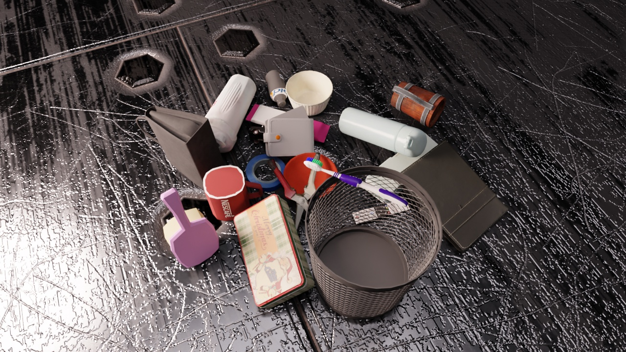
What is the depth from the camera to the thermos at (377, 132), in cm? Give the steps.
Edge pixels: (339, 118), (426, 147)
Real span across the view ≈ 20.9 cm
Apparent span = √((426 - 339)² + (147 - 118)²) = 92 px
Focal length ≈ 450 px
Depth = focal length × real span / apparent span = 450 × 20.9 / 92 = 102.2 cm
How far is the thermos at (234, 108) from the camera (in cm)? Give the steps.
Edge pixels: (249, 77), (220, 151)
Real span across the view ≈ 19.0 cm
Apparent span = √((249 - 220)² + (151 - 77)²) = 79 px
Depth = focal length × real span / apparent span = 450 × 19.0 / 79 = 108.2 cm
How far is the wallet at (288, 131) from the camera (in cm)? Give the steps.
Edge pixels: (263, 133), (313, 133)
Real span across the view ≈ 11.6 cm
Apparent span = 313 - 263 = 50 px
Depth = focal length × real span / apparent span = 450 × 11.6 / 50 = 104.4 cm
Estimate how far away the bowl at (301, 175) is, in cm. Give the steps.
Edge pixels: (291, 188), (327, 156)
Real span across the view ≈ 10.7 cm
Apparent span = √((327 - 291)² + (188 - 156)²) = 48 px
Depth = focal length × real span / apparent span = 450 × 10.7 / 48 = 100.3 cm
